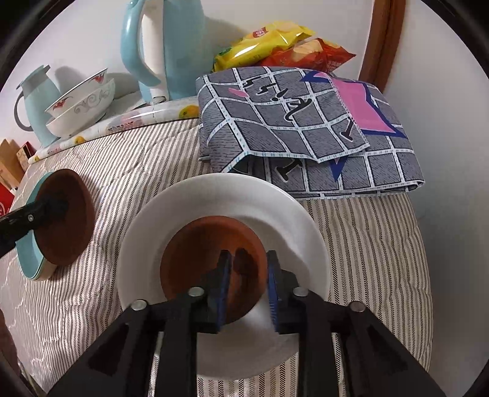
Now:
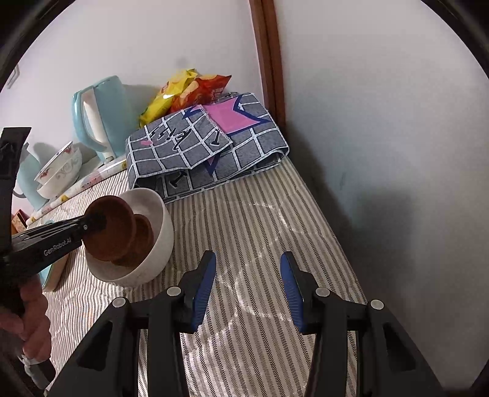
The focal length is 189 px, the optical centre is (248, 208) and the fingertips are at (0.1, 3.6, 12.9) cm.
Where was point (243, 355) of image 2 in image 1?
out of view
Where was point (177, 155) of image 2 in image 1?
[293, 130]
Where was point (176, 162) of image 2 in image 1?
[296, 143]
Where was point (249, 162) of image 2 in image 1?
[386, 182]
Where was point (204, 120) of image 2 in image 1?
[332, 97]
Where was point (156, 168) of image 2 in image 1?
[274, 145]
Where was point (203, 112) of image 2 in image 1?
[332, 85]
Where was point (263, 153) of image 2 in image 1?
[404, 179]
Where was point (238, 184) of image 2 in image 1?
[364, 203]
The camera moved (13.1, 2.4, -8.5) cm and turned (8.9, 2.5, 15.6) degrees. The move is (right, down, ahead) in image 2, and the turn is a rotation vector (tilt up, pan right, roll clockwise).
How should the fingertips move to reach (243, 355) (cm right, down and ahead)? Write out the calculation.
Same point in image 1: out of view, so can't triangulate
Depth ≈ 13.6 cm
Right of the camera ≈ -0.4 cm
Down from the camera ≈ 13.6 cm
Offset = (right, down, depth) - fingertips = (-0.4, 13.6, 13.6) - (0.1, 3.6, 12.9) = (-0.5, 10.0, 0.7) cm
Between the fingers? no
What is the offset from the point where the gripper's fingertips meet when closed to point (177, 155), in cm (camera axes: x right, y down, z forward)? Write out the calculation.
Same point in image 1: (293, 130)
Lens distortion: too large to triangulate
Depth ≈ 27.4 cm
Right of the camera ≈ -11.2 cm
Down from the camera ≈ -8.4 cm
Offset = (right, down, depth) - fingertips = (-11.2, -8.4, 27.4) - (0.1, 3.6, 12.9) = (-11.3, -12.0, 14.5) cm
Between the fingers? no
